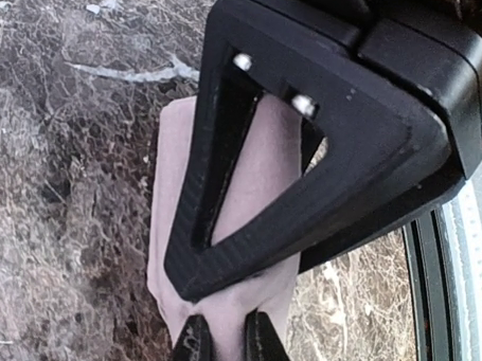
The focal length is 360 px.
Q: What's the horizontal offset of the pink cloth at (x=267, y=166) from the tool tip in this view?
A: Right: 0.3 inches
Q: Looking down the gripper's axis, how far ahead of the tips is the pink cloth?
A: 0.4 inches
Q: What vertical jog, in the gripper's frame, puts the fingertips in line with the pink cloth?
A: Up: 1.8 inches
